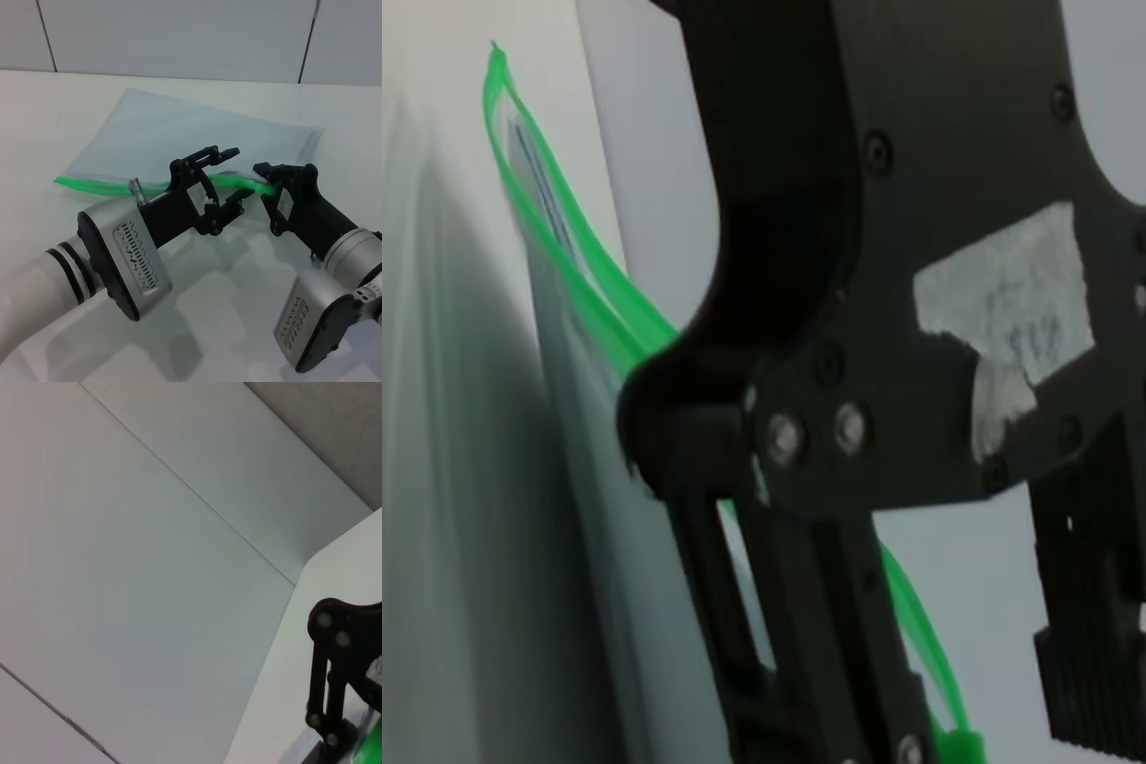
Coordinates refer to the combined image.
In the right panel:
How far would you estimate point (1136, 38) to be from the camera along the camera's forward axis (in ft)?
1.871

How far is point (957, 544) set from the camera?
0.476 metres

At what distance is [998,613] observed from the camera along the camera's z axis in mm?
463

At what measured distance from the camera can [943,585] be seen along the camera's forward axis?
473 millimetres

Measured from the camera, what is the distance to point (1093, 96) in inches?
22.26

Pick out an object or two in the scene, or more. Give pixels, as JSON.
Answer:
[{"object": "zipper", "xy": [570, 229]}]

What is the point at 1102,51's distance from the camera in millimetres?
574

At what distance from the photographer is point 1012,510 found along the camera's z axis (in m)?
0.479
